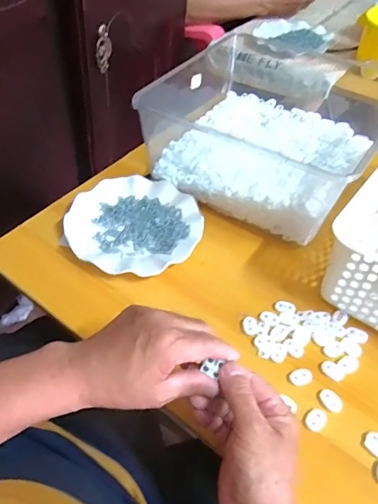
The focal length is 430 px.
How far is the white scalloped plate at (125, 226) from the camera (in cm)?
59.9
